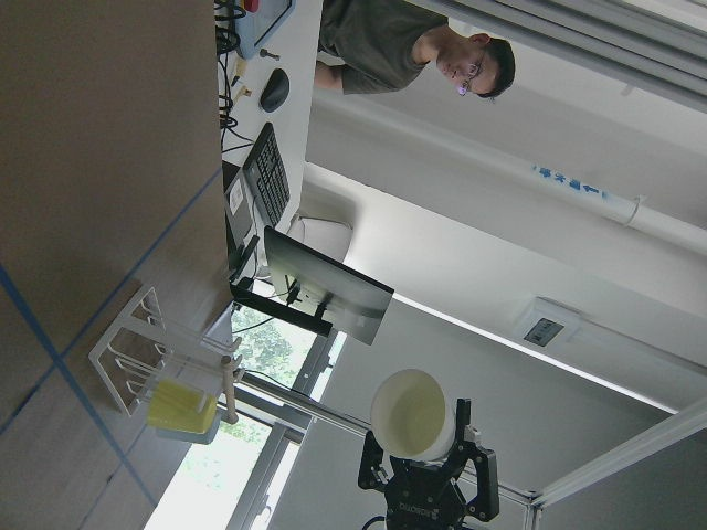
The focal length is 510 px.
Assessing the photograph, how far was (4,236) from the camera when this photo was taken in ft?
1.533

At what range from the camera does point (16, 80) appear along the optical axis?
0.413 metres

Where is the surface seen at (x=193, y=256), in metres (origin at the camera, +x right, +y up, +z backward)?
(-0.280, 0.019, -0.897)

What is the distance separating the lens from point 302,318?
131.6cm

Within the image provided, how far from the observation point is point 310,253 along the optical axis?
1110 mm

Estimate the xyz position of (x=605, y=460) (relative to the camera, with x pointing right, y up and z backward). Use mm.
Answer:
(552, -424, -1122)

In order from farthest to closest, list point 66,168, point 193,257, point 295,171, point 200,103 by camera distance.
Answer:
point 295,171, point 193,257, point 200,103, point 66,168

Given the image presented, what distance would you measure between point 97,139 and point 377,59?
1.432 meters

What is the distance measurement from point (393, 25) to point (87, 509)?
158.2 cm

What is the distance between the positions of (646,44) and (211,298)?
86.2 cm

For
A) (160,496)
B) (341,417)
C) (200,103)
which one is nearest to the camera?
(200,103)

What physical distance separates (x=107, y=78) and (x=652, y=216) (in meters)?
2.539

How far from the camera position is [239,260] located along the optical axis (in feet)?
4.407

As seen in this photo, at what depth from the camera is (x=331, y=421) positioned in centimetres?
143.0

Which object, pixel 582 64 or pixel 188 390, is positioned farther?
pixel 188 390

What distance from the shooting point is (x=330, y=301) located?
1.297m

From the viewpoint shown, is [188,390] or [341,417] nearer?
[188,390]

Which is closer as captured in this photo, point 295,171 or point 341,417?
point 341,417

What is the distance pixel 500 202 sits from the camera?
2.505 meters

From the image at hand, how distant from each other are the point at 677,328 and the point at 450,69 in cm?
170.4

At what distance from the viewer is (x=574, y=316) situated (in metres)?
2.591

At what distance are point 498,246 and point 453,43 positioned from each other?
3.429 feet

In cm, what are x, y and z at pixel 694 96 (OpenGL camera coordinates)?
(33.5, 16.9, -50.2)
